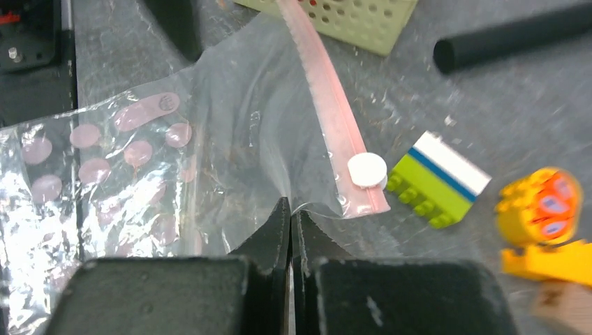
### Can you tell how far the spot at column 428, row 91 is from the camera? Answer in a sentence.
Along the camera's viewing axis, the spot at column 428, row 91 is 30.7 centimetres out.

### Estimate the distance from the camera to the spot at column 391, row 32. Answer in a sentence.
The range from the camera to the spot at column 391, row 32 is 28.5 centimetres.

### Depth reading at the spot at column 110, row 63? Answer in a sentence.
In this image, the depth of the spot at column 110, row 63 is roughly 31.6 centimetres.

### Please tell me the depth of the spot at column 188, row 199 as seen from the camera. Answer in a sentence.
The spot at column 188, row 199 appears at a camera distance of 26.3 centimetres.

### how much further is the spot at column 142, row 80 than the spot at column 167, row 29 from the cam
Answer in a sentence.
In this image, the spot at column 142, row 80 is behind the spot at column 167, row 29 by roughly 15.5 centimetres.

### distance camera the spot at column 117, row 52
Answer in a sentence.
The range from the camera to the spot at column 117, row 52 is 32.1 centimetres.

